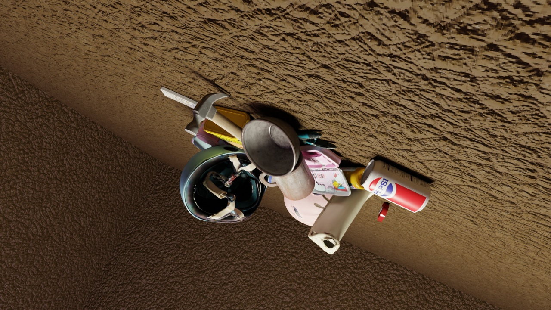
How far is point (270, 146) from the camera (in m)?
0.85
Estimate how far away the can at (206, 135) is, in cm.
112.1
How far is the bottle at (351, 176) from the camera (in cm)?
101.4
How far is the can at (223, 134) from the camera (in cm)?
101.3
